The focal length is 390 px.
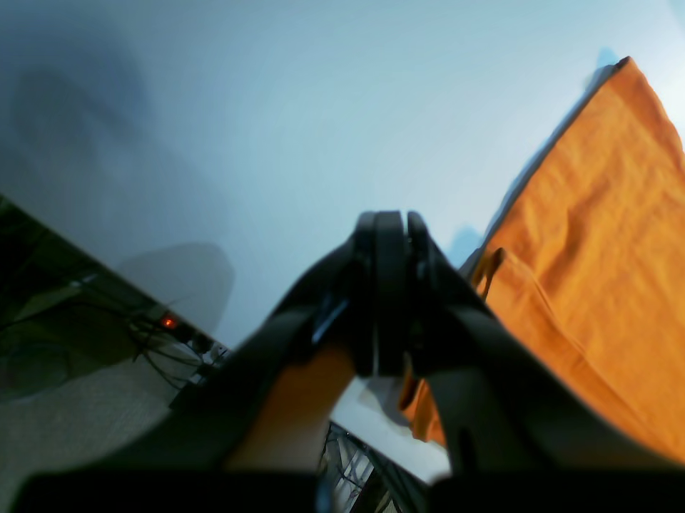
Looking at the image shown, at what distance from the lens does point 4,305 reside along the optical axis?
891 millimetres

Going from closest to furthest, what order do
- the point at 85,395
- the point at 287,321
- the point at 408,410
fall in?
the point at 287,321, the point at 408,410, the point at 85,395

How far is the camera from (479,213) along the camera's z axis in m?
0.239

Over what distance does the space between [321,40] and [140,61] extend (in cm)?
9.8

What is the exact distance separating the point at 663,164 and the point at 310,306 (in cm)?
31.5

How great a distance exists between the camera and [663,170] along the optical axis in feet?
0.859

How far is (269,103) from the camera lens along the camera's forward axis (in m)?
0.224

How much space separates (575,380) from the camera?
0.233 meters

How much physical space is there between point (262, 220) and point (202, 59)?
0.309 feet

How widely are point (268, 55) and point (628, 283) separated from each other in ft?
0.906

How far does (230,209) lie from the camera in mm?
213

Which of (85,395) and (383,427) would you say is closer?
(383,427)

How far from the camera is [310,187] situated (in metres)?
0.222

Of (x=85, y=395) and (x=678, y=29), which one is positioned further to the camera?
(x=85, y=395)

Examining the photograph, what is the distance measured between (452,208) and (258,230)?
0.116m

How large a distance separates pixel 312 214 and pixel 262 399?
0.167 meters

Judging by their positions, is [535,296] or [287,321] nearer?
[287,321]

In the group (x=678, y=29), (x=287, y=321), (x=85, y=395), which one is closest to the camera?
(x=287, y=321)

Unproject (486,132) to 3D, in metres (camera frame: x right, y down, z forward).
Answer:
(0.095, -0.082, 0.248)

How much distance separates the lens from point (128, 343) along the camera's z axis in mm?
921

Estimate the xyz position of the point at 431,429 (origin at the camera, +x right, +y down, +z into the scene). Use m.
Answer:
(0.050, 0.098, 0.213)

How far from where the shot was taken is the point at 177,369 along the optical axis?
92.6 cm

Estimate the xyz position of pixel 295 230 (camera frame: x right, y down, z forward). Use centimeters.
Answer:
(-2.5, -1.4, 21.8)
